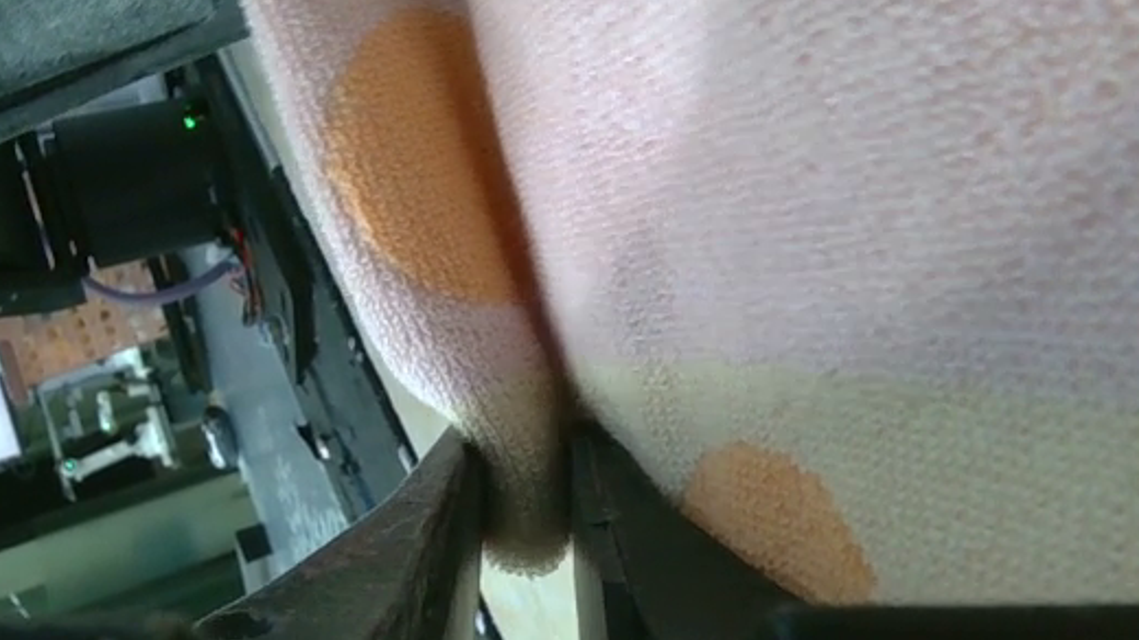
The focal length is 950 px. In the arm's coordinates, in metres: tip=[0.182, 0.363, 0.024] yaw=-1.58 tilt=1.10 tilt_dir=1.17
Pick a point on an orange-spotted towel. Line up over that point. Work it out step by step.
Orange-spotted towel: at (883, 117)
Where the gripper would land: (534, 439)
Error right in the picture ≈ 0.057 m
Error up in the picture ≈ 0.070 m
Picture right, in the arm's axes = (cos(yaw), sin(yaw)) = (cos(-1.58), sin(-1.58)) = (-0.009, -1.000)
Picture up, in the arm's axes = (-sin(yaw), cos(yaw)) = (1.000, -0.009)
Move = error right × picture right + error up × picture up = 0.057 × (-0.009, -1.000) + 0.070 × (1.000, -0.009) = (0.069, -0.058) m
Goal = tip + move = (0.182, 0.363) + (0.069, -0.058) = (0.251, 0.305) m
Length of the move = √(0.069² + (-0.058)²) = 0.090 m
Already lined up (within 0.02 m)? 0.090 ≥ 0.02, so no
